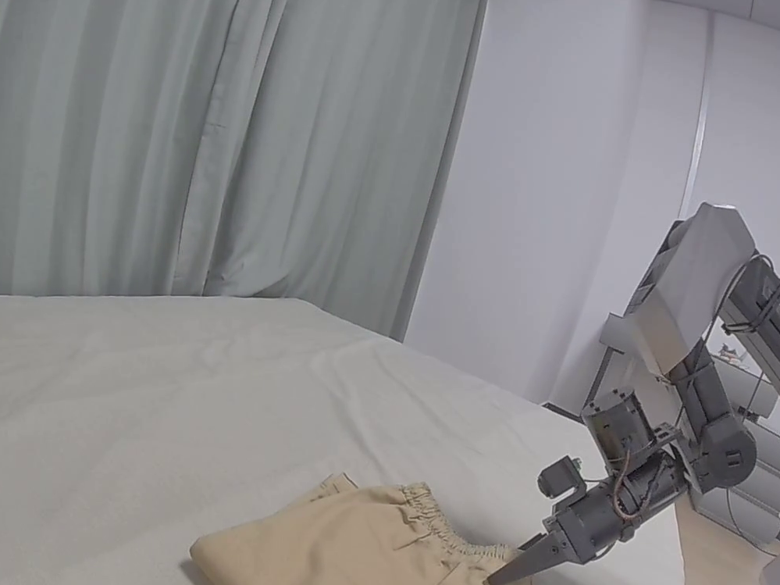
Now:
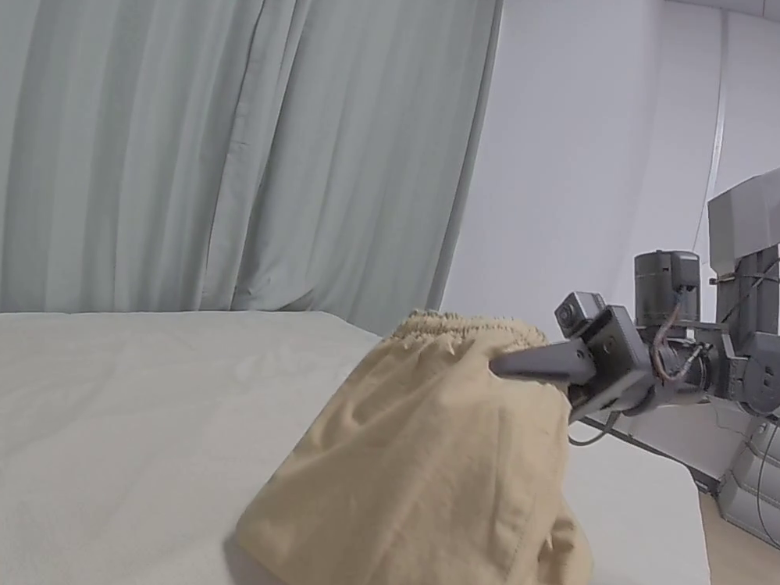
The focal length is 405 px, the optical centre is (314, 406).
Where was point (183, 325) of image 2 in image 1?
[151, 309]
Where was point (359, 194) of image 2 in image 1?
[336, 181]
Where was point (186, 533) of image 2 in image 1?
[143, 519]
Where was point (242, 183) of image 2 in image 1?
[216, 165]
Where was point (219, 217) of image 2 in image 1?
[193, 200]
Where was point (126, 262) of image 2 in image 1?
[96, 245]
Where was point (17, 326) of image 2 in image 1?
out of view
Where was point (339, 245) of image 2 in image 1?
[314, 232]
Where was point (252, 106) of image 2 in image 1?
[229, 88]
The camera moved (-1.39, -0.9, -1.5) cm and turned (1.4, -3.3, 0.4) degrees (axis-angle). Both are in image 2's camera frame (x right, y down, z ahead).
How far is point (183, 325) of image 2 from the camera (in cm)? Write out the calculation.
In image 1: (151, 309)
Lens distortion: too large to triangulate
Estimated depth ≈ 111.3 cm
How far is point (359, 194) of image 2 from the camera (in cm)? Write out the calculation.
In image 1: (336, 181)
Lens distortion: too large to triangulate
Estimated depth ≈ 154.8 cm
